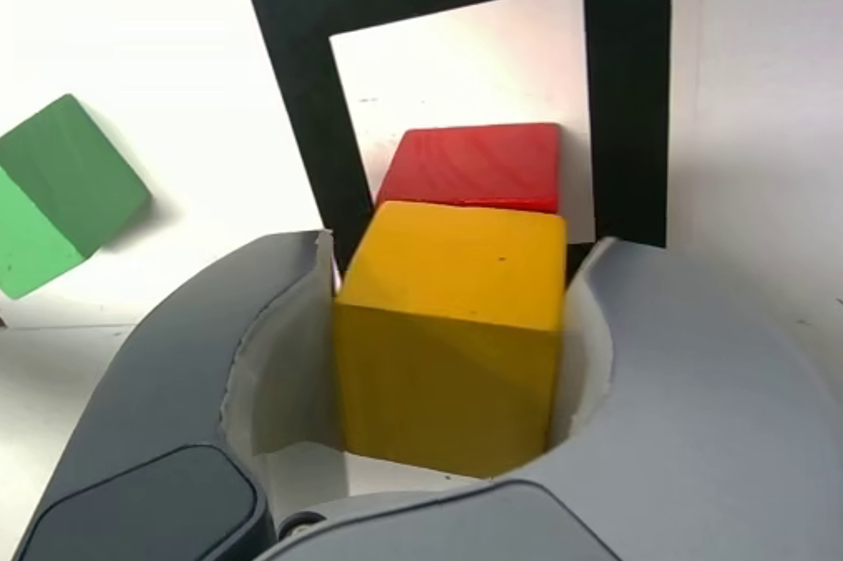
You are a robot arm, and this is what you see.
Is the width of the yellow cube at (448, 304) larger than 50 millimeters?
1. Yes 2. No

2

Which direction in the image, down or up, should the red cube at (473, 165) be moved toward the yellow cube at (448, 304)?
1. up 2. down

2

